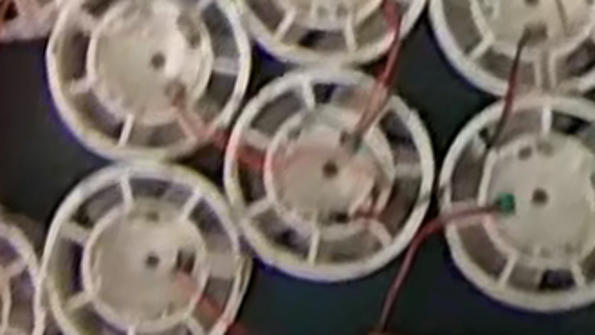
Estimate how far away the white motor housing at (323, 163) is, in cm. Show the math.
Endpoints: (327, 65), (327, 283)
Actual size ~ 5.7 cm
Apparent size = 283 - 65 = 218 px
Focal length ~ 1380 px
Distance from the camera = focal length * actual size / apparent size = 1380 * 5.7 / 218 = 36.1 cm
